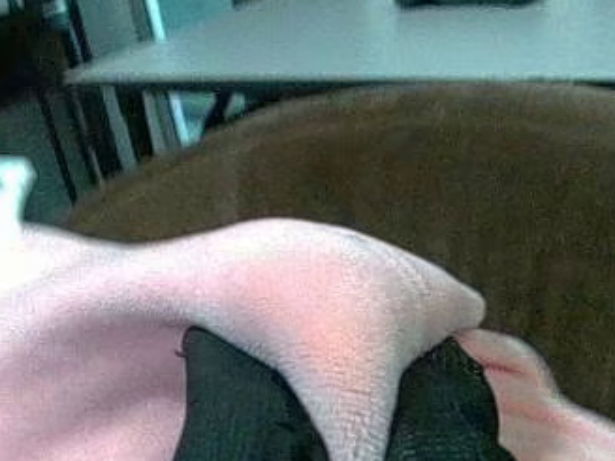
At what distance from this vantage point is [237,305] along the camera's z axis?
0.08 metres

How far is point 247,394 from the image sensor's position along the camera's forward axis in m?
0.07

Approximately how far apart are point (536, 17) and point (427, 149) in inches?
13.84

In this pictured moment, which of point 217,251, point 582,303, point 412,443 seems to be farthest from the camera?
point 582,303

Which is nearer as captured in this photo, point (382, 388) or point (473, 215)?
point (382, 388)

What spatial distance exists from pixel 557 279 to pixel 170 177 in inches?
14.40

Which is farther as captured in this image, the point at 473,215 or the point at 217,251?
the point at 473,215

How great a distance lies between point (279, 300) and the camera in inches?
2.96

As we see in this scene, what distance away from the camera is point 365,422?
0.214 feet

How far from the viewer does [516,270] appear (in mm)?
567

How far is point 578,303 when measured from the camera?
1.749 ft

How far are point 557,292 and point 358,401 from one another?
50.9 centimetres

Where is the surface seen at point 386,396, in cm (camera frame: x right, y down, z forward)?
(0.7, 1.5, 6.8)

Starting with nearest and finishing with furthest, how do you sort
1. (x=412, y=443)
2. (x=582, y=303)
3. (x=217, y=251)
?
1. (x=412, y=443)
2. (x=217, y=251)
3. (x=582, y=303)

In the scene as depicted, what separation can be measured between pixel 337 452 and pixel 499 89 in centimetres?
62.6

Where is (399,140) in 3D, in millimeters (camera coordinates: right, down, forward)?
(76, -74, 649)

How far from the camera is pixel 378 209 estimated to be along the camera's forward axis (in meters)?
0.64

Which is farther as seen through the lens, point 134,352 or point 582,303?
point 582,303

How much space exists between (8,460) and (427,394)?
0.07 metres

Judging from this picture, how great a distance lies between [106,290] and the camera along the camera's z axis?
3.83 inches

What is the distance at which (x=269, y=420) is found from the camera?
0.07 m

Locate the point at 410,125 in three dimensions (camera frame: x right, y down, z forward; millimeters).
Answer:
(86, -87, 653)
